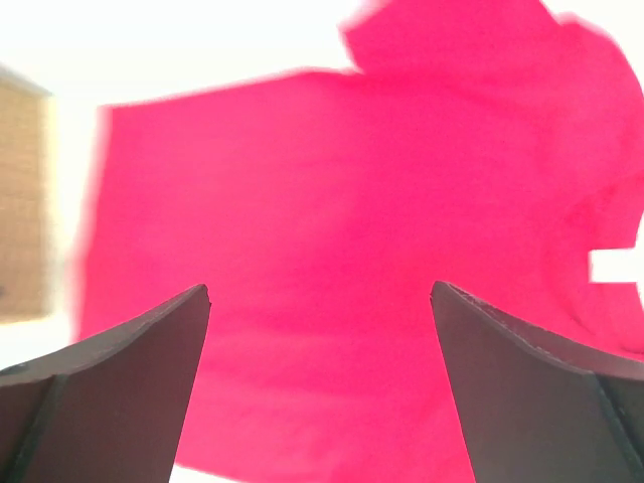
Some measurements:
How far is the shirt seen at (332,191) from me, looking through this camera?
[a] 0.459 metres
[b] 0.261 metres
[a] 0.459 metres
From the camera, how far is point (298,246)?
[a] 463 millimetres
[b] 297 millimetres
[a] 463 millimetres
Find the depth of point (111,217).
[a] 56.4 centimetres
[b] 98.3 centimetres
[a] 56.4 centimetres
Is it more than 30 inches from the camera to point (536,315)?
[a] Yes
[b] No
[b] No
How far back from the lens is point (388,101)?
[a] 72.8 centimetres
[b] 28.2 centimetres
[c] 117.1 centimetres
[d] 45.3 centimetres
[d] 45.3 centimetres
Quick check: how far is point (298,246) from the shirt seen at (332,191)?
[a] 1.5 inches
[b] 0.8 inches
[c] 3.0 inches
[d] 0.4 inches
[c] 3.0 inches
